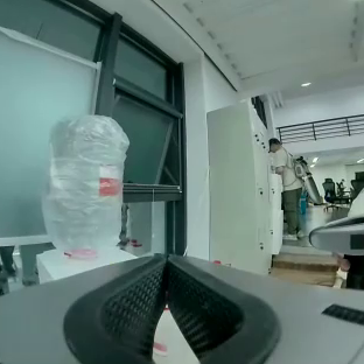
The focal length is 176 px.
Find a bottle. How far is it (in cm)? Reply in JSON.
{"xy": [87, 183], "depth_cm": 49.9}
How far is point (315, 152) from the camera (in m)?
5.813
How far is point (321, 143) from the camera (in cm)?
570.1
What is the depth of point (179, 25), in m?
1.510
